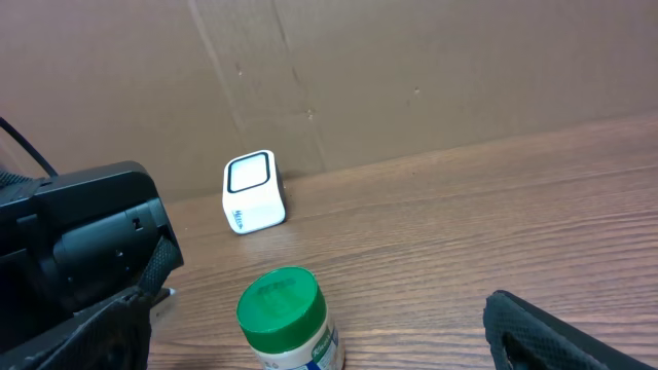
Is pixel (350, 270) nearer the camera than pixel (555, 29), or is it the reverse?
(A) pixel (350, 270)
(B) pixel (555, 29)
A
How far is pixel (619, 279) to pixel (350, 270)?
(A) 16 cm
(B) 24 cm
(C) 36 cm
B
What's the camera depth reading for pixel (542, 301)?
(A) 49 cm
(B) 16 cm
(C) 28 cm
C
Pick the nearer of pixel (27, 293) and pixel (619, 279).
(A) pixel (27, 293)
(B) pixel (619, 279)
A
